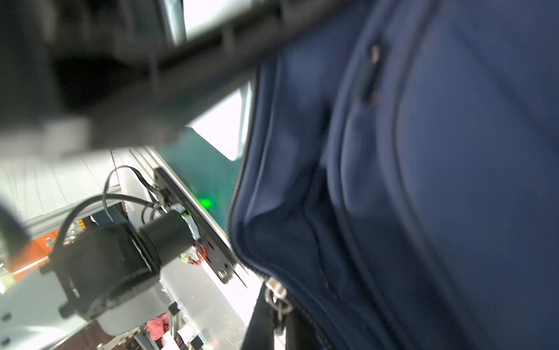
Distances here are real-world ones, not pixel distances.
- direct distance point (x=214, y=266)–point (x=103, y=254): 0.140 m
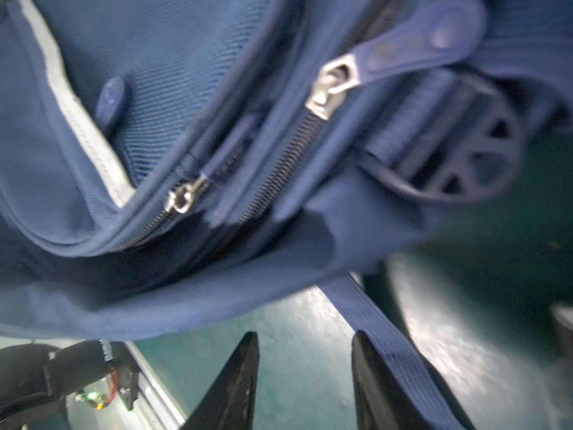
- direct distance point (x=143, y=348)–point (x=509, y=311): 0.419 m
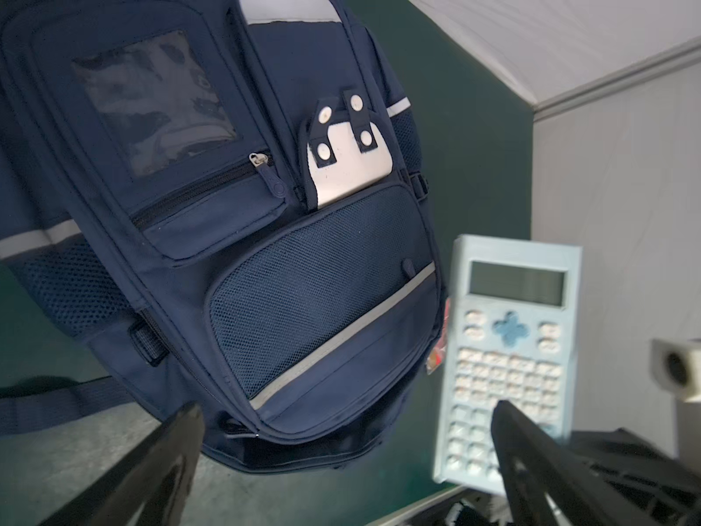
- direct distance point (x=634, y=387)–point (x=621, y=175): 0.383 m
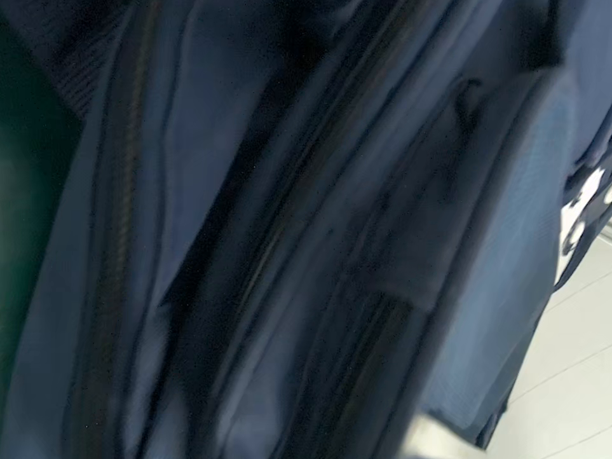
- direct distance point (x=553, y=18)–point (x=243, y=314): 0.098 m
